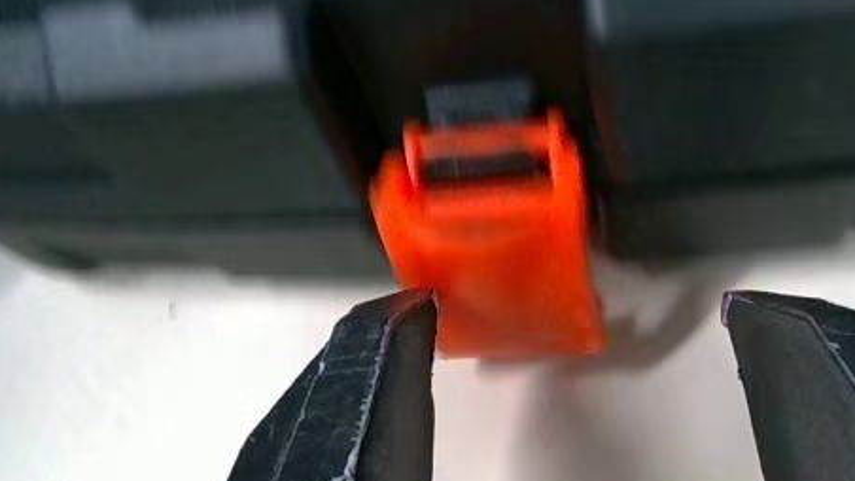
how wide is the latch, more than 1 centimetre? Reply YES or NO.
YES
What distance separates the latch from the camera?
Approximately 10.6 centimetres.
